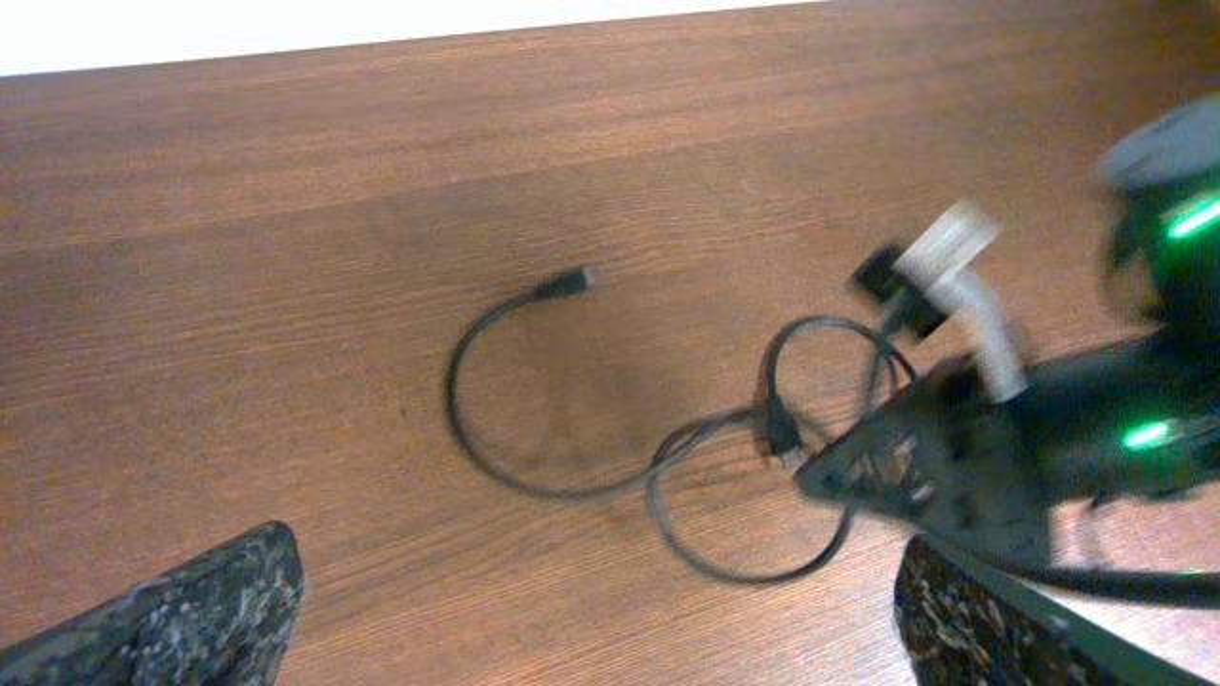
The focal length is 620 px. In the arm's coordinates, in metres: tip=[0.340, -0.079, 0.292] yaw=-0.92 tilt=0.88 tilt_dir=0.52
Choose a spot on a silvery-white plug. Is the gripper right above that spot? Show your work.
Silvery-white plug: pixel (948, 258)
Spot straight below the gripper: (527, 600)
Gap right in the picture ≈ 0.152 m
Gap up in the picture ≈ 0.125 m
Picture right, in the arm's axes = (cos(yaw), sin(yaw)) = (cos(-0.92), sin(-0.92)) = (0.606, -0.796)
Picture up, in the arm's axes = (-sin(yaw), cos(yaw)) = (0.796, 0.606)
Move = gap right · picture right + gap up · picture up = 0.152 · (0.606, -0.796) + 0.125 · (0.796, 0.606) = (0.192, -0.045) m
Goal = tip + move = (0.340, -0.079) + (0.192, -0.045) = (0.532, -0.124) m
Distance to move = √(0.192² + (-0.045)²) = 0.197 m
Lined up (within 0.02 m)? 0.197 ≥ 0.02, so no
